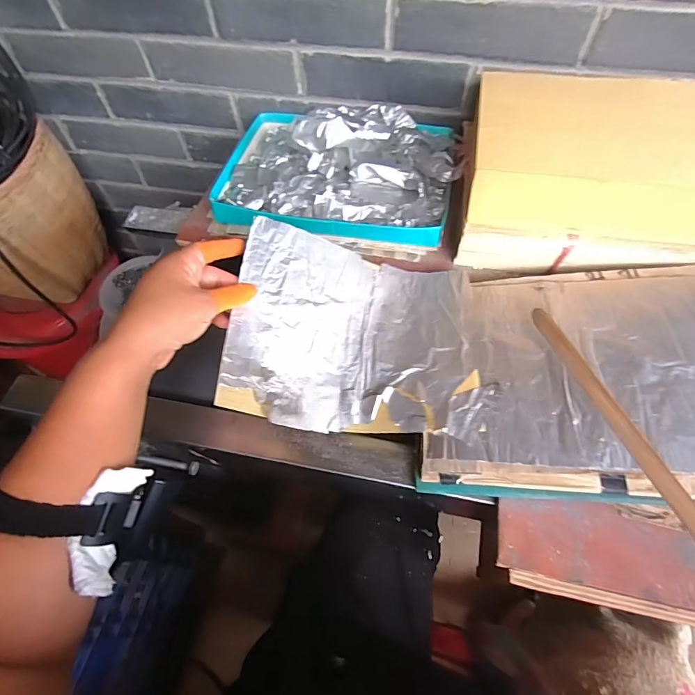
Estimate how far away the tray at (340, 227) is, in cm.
54.3
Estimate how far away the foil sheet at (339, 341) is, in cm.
38.9
